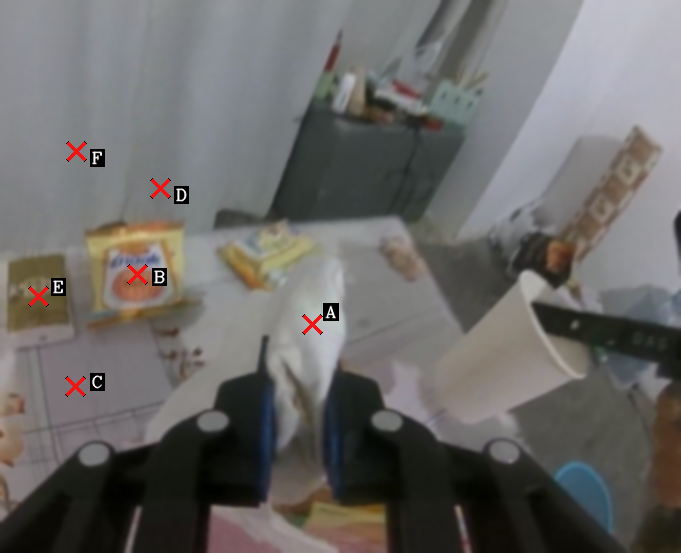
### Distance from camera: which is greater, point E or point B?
point B

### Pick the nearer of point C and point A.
It's point A.

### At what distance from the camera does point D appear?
The camera is 844 millimeters from point D.

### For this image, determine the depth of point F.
Looks like 650 millimeters.

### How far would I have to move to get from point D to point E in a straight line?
Looks like 718 millimeters.

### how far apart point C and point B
The distance is about 99 millimeters.

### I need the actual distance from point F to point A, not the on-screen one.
I'd say 830 millimeters.

